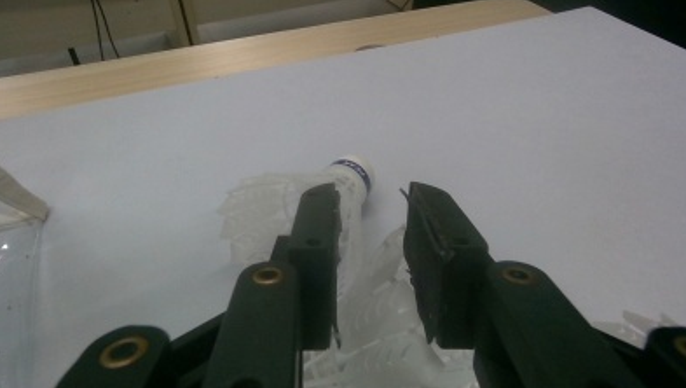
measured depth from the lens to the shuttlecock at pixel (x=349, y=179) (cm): 18.0
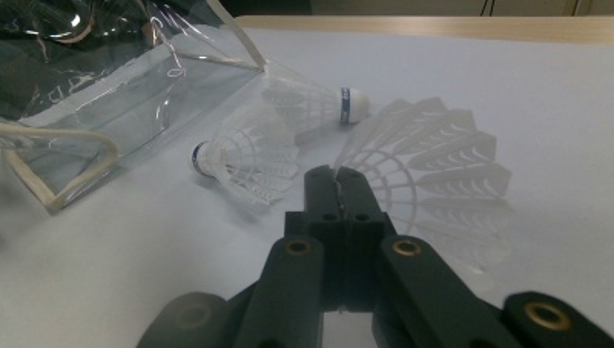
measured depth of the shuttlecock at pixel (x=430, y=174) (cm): 15.0
